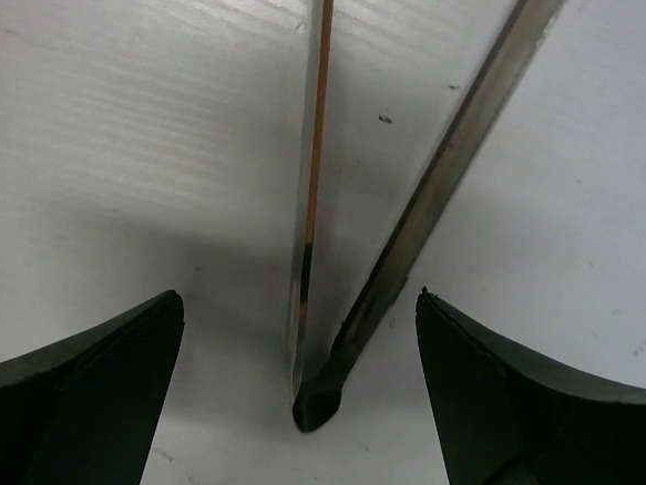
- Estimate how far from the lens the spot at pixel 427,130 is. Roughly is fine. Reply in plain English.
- Around 13 cm.
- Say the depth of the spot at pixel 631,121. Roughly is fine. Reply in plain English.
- It's 14 cm away.
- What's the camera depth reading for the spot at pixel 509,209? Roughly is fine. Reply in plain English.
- It's 15 cm away.
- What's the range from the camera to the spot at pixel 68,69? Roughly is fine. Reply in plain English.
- Roughly 12 cm from the viewpoint.
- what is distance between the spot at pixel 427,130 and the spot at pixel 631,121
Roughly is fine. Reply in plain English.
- About 7 cm.
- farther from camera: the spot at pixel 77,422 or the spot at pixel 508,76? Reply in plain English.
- The more distant is the spot at pixel 508,76.
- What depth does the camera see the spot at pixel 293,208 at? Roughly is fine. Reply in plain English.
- Around 14 cm.
